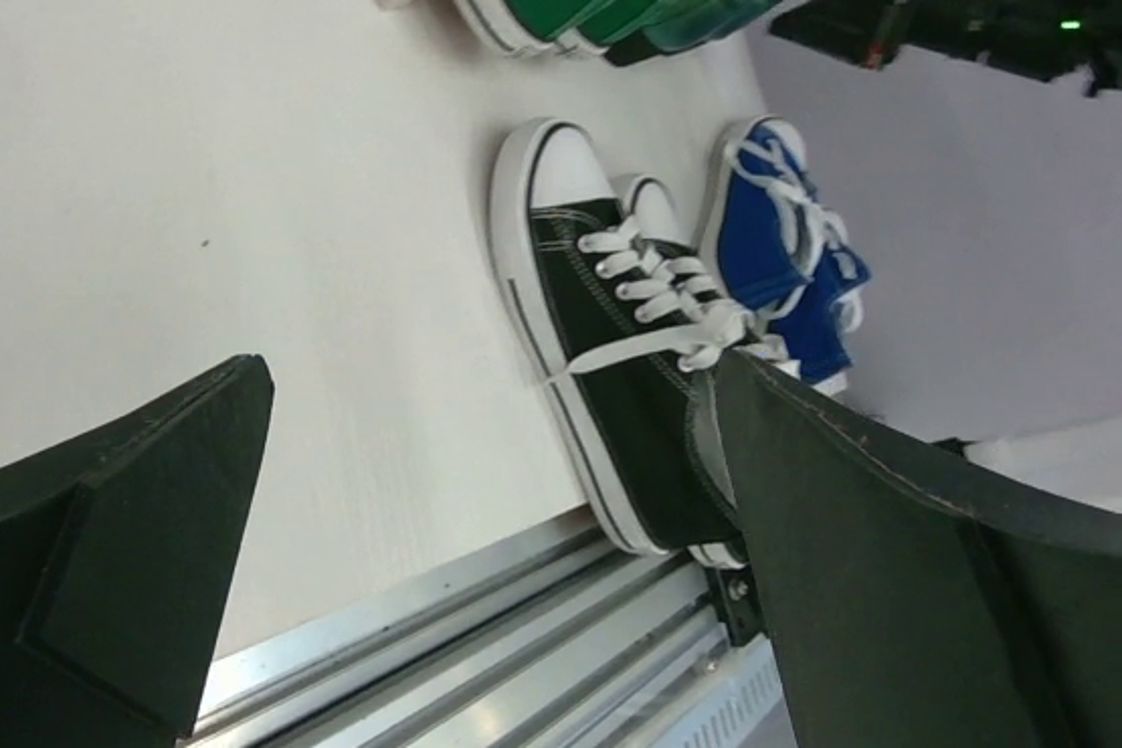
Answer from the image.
The black sneaker at (621, 352) less wide than 40mm? True or false?
Answer:
False
Whats the length of the black sneaker at (621, 352)
Answer in mm. Number only.
Answer:
248
the depth at the black sneaker at (621, 352), in mm? Number only.
Answer:
415
